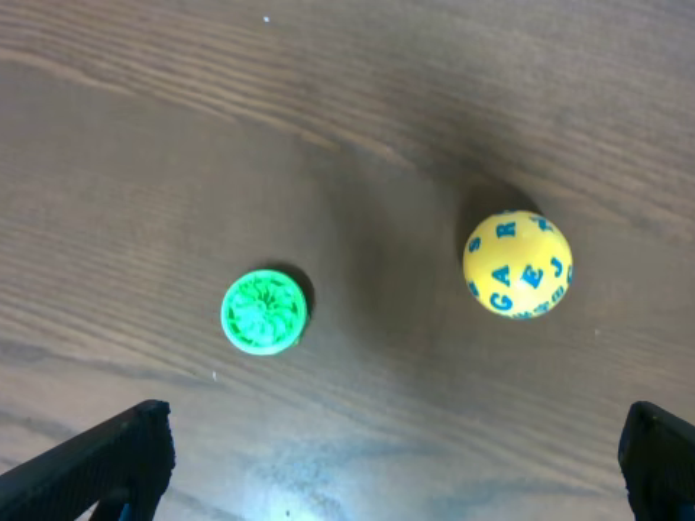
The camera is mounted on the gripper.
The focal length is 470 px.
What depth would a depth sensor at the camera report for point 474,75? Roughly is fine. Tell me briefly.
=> 0.35 m or so.
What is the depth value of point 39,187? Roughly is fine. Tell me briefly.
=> It's roughly 0.35 m from the lens.
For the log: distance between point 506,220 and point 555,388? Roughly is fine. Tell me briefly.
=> I get 0.12 m.
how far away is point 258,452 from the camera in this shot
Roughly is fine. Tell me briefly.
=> The camera is 0.30 m from point 258,452.
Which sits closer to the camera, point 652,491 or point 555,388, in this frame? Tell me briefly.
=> The closer one is point 652,491.
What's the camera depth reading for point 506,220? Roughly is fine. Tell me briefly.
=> Estimated at 0.27 m.
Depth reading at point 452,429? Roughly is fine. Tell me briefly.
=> I'd estimate 0.29 m.
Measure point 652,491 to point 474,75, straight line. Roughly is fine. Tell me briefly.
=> I get 0.33 m.
